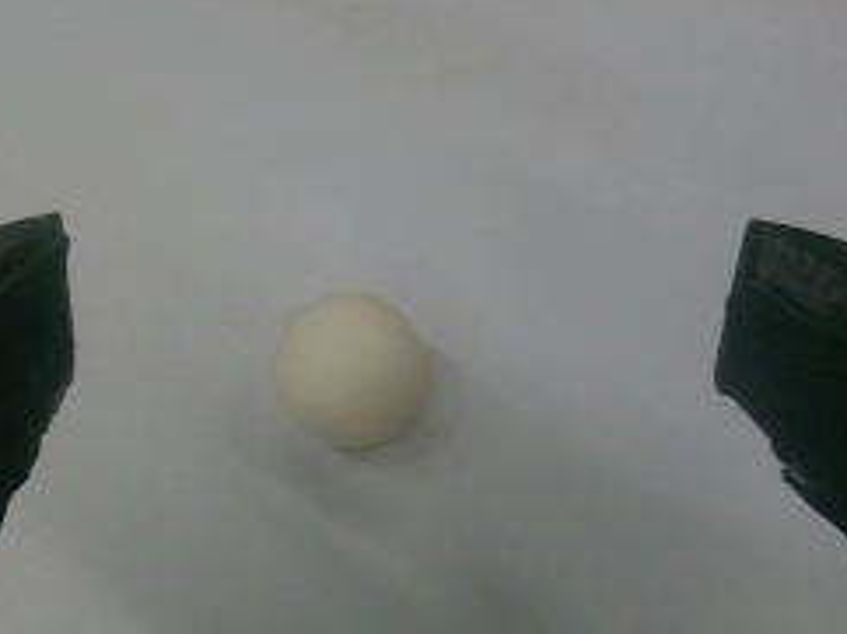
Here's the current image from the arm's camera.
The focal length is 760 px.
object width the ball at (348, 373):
4.1 centimeters
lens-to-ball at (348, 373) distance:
18.6 centimeters
